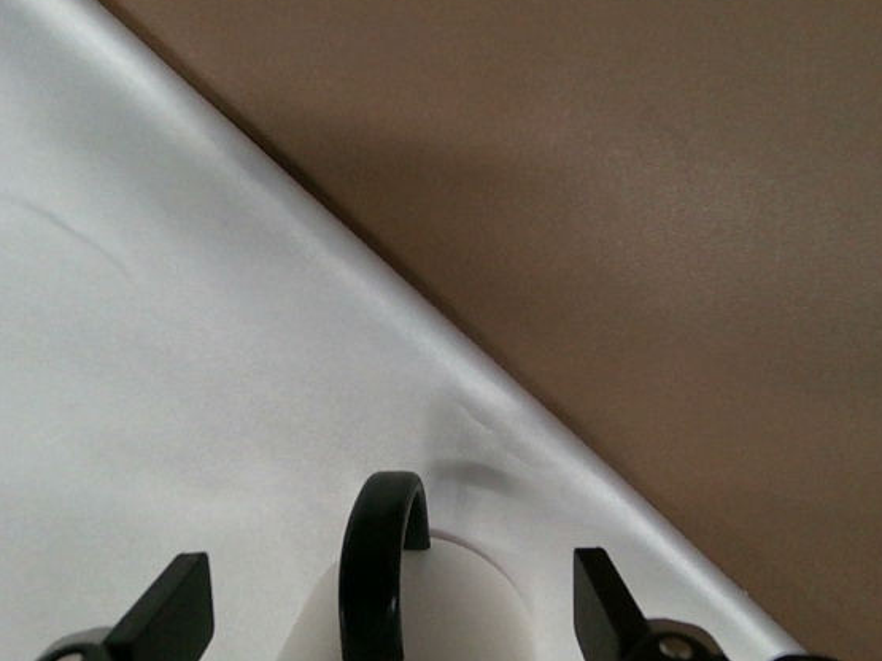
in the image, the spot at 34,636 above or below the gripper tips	below
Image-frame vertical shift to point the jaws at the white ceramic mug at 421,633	down
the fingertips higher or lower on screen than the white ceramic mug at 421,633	higher
